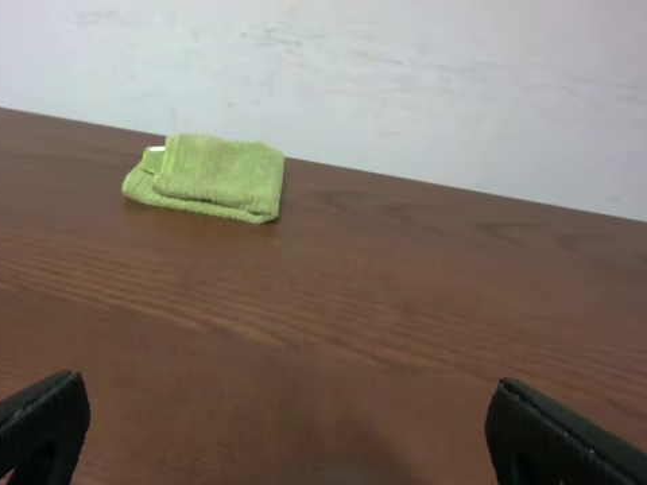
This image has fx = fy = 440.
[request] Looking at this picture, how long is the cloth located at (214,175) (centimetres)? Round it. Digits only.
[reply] 16
